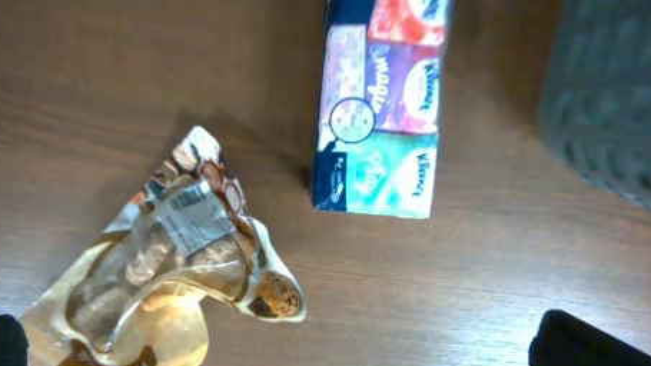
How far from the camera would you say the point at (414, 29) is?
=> ~27.3 centimetres
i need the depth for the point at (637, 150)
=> ~23.1 centimetres
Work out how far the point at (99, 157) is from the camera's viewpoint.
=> ~31.8 centimetres
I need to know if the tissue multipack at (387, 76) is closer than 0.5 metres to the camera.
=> yes
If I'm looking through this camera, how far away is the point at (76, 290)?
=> ~31.2 centimetres
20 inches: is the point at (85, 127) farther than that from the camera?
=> no
